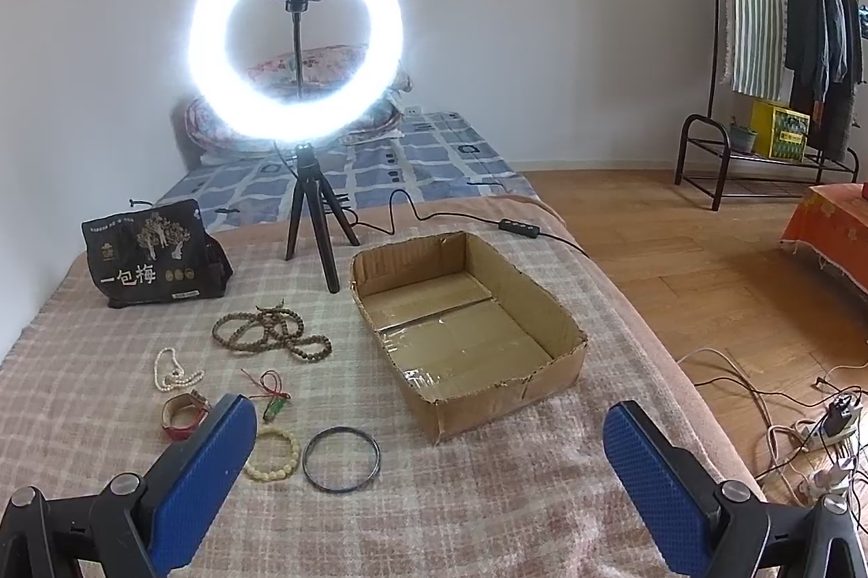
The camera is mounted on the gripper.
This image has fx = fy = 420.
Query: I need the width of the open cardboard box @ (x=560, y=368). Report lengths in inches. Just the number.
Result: 7.1
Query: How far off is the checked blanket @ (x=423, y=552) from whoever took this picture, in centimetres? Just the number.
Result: 26.2
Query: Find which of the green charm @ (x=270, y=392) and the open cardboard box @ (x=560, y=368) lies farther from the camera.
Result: green charm
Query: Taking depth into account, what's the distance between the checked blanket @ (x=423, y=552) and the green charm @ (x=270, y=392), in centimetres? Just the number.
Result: 22.9
